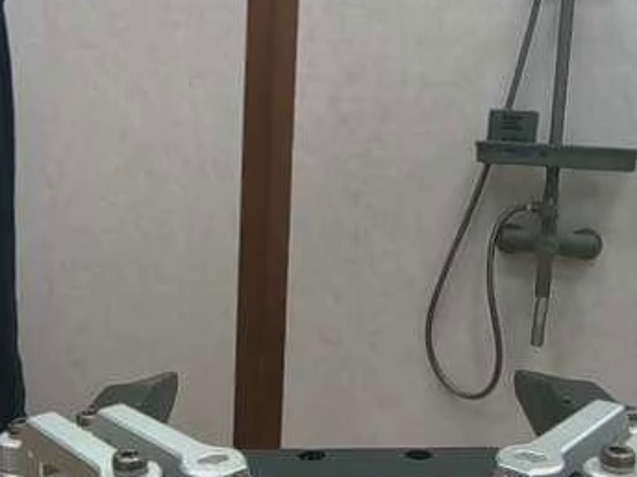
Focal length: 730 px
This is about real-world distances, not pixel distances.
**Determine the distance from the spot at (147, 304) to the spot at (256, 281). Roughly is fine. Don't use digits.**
One hundred five centimetres

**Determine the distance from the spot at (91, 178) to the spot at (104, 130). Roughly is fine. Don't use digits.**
Twelve centimetres

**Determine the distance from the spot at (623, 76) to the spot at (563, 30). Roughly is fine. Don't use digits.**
Fifteen centimetres

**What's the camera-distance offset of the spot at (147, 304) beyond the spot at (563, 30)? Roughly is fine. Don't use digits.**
Thirty-nine centimetres

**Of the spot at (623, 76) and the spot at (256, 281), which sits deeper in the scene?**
The spot at (623, 76)

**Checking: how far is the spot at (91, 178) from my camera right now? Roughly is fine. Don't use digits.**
One hundred seventy-two centimetres

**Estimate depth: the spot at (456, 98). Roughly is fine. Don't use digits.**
One hundred forty-five centimetres

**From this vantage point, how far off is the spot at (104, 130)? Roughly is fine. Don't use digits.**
One hundred seventy centimetres

